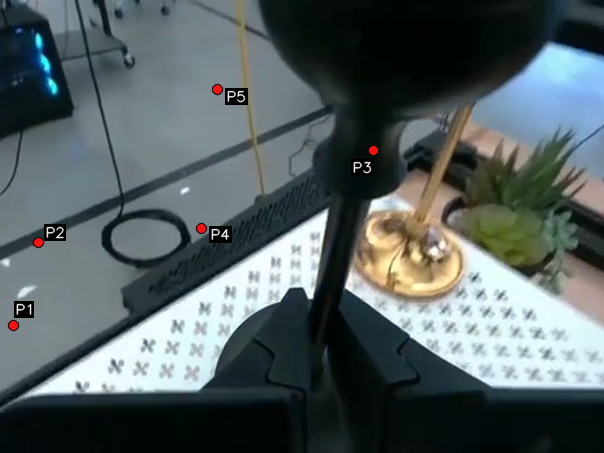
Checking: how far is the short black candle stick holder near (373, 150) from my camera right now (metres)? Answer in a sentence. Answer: The short black candle stick holder near (373, 150) has a depth from the camera of 0.06 m.
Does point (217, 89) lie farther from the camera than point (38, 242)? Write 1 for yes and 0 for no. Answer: 1
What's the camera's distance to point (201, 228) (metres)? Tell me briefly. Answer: Along the camera's viewing axis, point (201, 228) is 1.63 m out.
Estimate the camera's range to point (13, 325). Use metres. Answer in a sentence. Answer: From where the picture was taken, point (13, 325) is about 1.22 m away.
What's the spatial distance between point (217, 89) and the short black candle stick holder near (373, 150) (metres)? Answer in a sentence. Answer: The distance from point (217, 89) to the short black candle stick holder near (373, 150) is 2.64 m.
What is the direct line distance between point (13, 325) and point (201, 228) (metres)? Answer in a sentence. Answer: A straight line from point (13, 325) to point (201, 228) would be 0.72 m long.
